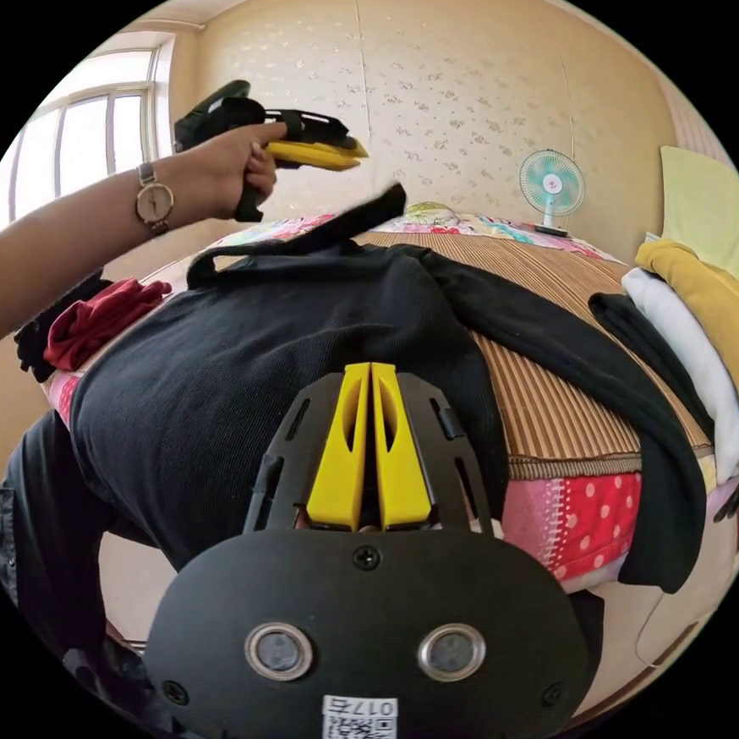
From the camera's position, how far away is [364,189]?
1.274m

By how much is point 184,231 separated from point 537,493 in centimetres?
213.6

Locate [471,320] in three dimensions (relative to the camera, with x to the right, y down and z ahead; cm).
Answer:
(10.3, -5.0, 22.5)

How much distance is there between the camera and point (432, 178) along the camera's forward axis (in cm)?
115.6

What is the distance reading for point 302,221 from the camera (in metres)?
1.286

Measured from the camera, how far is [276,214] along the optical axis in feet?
4.749

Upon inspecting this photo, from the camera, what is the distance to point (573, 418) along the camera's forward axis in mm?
132

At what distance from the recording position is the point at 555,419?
0.134 meters

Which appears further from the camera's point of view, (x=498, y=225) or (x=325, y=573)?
(x=498, y=225)

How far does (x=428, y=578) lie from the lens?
0.038 meters

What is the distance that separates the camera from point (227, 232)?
1.522 m

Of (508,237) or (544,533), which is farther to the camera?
(508,237)

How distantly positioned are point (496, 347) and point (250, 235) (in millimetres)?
1385

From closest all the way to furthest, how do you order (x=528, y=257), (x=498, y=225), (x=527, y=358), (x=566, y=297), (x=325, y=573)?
1. (x=325, y=573)
2. (x=527, y=358)
3. (x=566, y=297)
4. (x=528, y=257)
5. (x=498, y=225)

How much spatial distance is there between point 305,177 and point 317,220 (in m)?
0.403

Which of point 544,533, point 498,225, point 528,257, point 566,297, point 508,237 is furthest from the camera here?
point 498,225

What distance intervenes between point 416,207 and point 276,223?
3.030 ft

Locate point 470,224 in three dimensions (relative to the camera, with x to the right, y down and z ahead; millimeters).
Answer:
(493, -708, 974)

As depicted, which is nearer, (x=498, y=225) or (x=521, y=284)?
(x=521, y=284)

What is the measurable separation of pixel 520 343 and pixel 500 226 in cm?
119.4

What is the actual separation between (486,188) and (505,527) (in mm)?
1710

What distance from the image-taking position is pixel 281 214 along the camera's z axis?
1.444 m

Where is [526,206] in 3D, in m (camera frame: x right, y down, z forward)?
(1.001, -1.042, 1.105)
